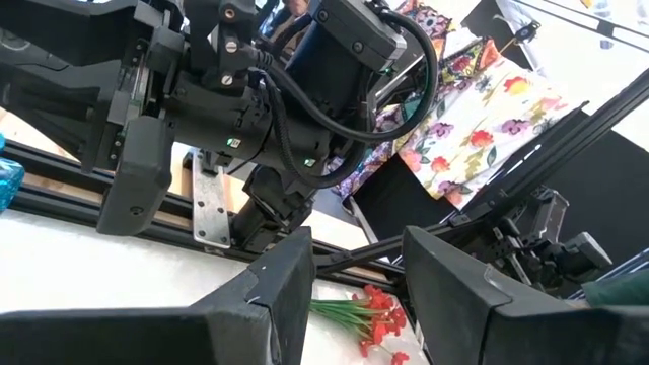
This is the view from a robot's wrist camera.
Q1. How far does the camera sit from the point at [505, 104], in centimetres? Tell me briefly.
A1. Along the camera's viewing axis, the point at [505, 104] is 227.0 centimetres out.

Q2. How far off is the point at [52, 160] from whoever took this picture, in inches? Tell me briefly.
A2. Measured from the camera, the point at [52, 160] is 13.6 inches away.

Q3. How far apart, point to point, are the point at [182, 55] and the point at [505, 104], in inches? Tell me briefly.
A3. A string stretched from the point at [182, 55] to the point at [505, 104] would measure 99.4 inches.

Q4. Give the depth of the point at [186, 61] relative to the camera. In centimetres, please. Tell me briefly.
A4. The point at [186, 61] sits 17.3 centimetres from the camera.

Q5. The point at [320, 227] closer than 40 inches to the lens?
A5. yes

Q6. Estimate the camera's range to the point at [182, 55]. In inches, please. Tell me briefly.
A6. The distance from the camera to the point at [182, 55] is 6.8 inches.

